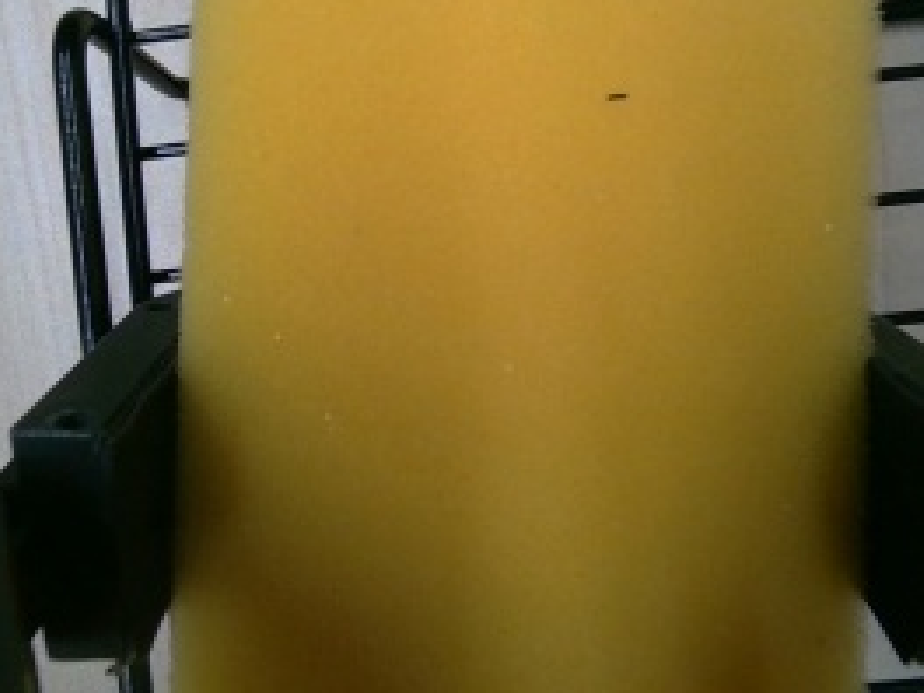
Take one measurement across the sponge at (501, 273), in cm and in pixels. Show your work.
Physical size ≈ 6.3 cm
Opposite edges: (187, 273), (866, 273)
Size in pixels = 866 - 187 = 679 px
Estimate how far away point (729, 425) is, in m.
0.064
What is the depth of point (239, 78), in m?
0.067
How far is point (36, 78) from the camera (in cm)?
14.7
